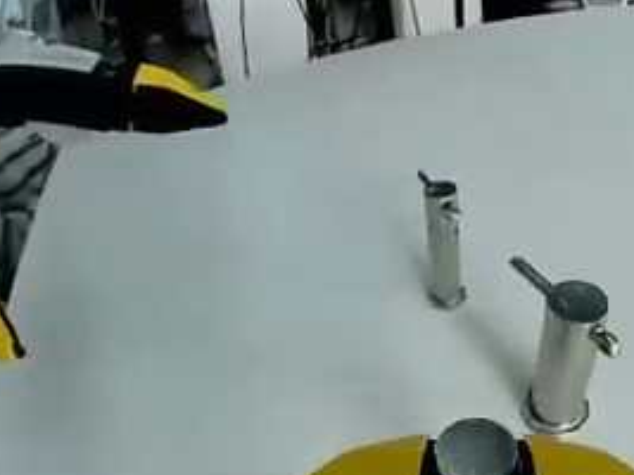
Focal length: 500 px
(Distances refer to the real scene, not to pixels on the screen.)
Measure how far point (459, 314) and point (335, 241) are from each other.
9.2 cm
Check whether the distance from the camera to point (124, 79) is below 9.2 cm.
no
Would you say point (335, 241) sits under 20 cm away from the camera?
no
